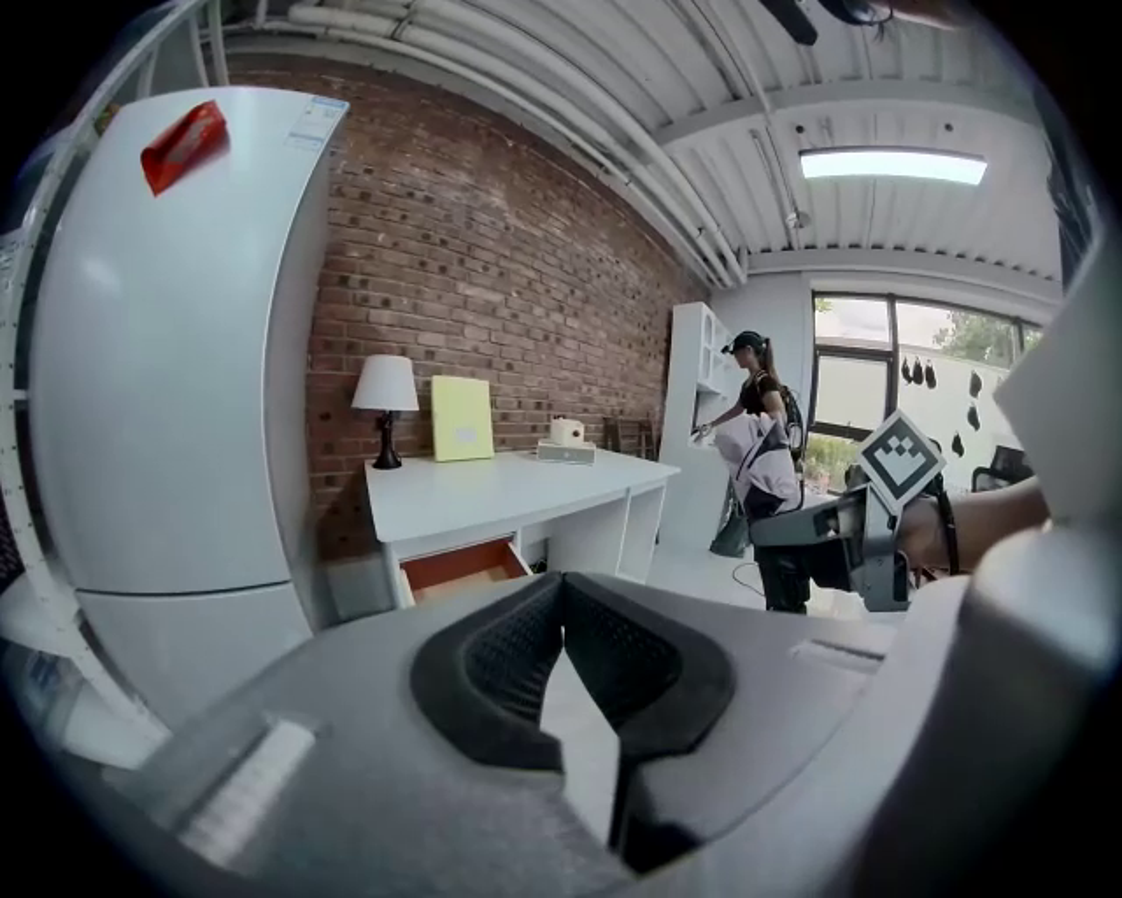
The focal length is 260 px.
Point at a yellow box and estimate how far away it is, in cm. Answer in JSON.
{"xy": [461, 400], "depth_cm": 97.3}
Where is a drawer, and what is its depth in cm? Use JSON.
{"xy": [442, 576], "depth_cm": 60.3}
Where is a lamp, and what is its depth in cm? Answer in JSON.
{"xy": [383, 388], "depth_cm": 68.6}
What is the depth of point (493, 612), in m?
0.074
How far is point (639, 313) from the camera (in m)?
1.729
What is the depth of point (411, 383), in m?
0.771
